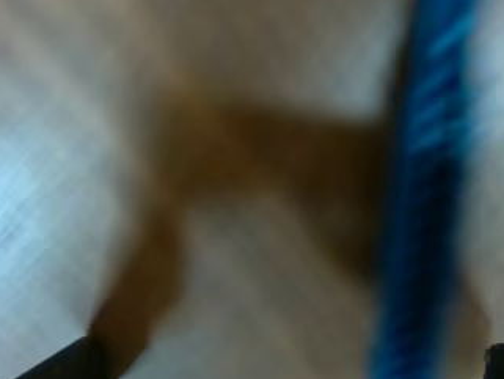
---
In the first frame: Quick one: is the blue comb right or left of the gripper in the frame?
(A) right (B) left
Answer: (A)
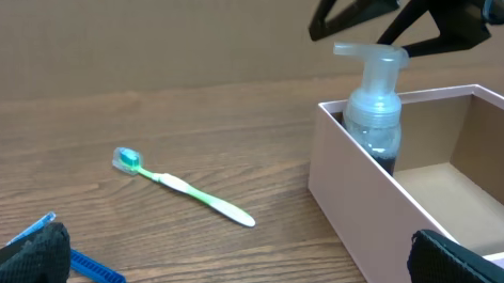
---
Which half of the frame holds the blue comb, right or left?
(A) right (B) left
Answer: (B)
